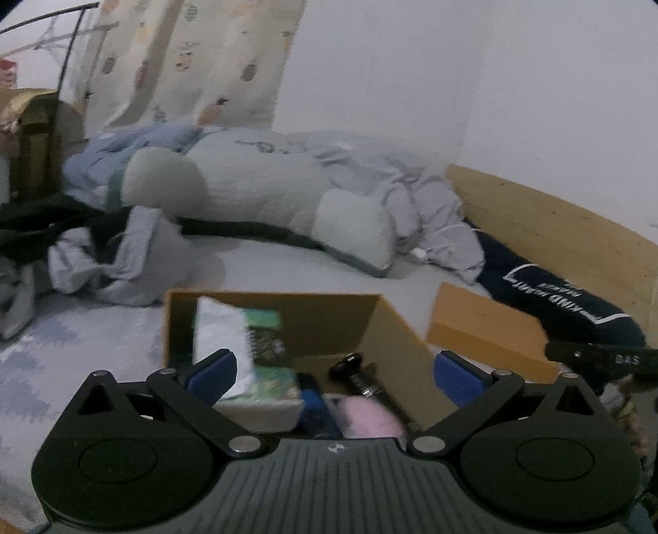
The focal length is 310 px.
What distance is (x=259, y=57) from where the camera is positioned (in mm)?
1175

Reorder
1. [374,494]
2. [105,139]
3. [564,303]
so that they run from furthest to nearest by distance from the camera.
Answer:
[105,139] → [564,303] → [374,494]

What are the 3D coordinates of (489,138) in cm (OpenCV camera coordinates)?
(83.9, -69.1, 138.1)

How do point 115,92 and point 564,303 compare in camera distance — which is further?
point 115,92

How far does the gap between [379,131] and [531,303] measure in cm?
113.0

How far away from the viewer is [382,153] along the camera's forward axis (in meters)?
1.242

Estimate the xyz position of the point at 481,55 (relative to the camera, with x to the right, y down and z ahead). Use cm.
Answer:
(89.5, -129.4, 137.9)

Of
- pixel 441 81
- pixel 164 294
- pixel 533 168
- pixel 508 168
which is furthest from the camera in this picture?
pixel 441 81

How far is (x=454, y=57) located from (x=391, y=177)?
101.4 centimetres

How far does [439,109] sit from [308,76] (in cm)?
74.0

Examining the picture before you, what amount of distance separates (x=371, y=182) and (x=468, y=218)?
1.787 feet

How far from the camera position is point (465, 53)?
4.488 feet

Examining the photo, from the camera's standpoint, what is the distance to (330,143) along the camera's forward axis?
3.969ft

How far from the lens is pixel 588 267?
0.797 metres

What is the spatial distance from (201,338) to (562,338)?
0.765m

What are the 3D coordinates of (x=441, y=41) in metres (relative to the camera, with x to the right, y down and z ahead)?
(0.610, -1.275, 1.318)

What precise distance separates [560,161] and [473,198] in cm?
51.0

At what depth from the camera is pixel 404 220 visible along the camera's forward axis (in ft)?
3.361

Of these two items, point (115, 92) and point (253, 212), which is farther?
point (115, 92)

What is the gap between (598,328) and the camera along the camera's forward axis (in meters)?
0.500

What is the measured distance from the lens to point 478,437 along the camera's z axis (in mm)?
56

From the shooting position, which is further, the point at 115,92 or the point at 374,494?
the point at 115,92

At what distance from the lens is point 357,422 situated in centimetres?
30.4
